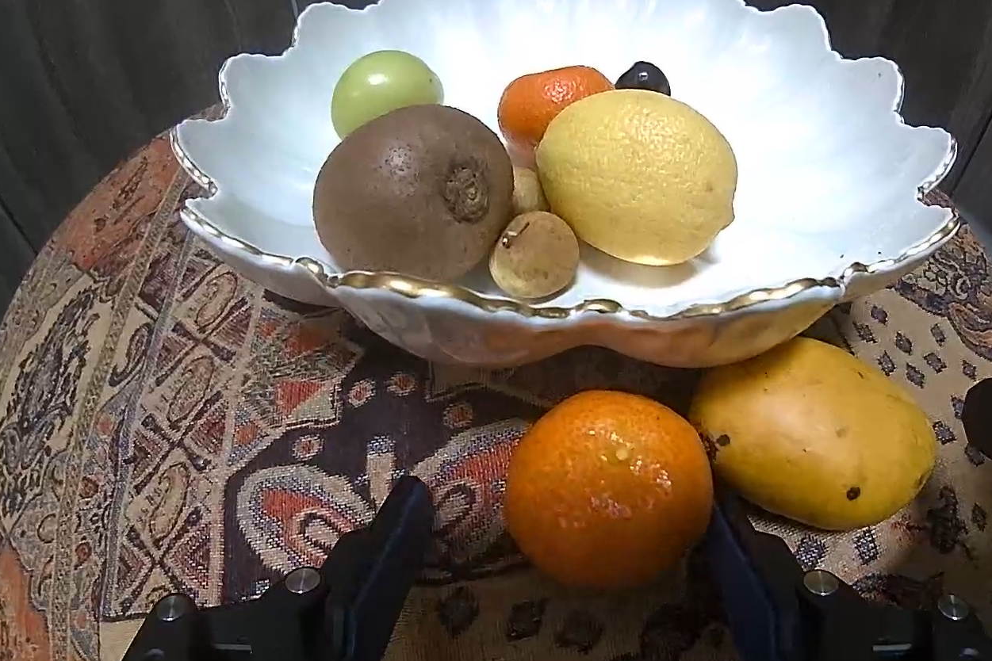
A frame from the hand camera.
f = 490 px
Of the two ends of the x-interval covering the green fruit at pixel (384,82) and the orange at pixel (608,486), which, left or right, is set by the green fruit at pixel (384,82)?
left

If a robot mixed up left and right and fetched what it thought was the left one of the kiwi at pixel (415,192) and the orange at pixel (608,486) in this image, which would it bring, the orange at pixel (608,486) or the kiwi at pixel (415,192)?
the orange

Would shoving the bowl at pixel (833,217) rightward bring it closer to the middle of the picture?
no

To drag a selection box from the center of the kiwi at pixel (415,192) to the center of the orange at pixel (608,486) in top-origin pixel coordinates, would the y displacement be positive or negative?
positive

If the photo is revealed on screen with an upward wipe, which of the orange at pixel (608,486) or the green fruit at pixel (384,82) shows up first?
the orange

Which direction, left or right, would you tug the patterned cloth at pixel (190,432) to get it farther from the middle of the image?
left

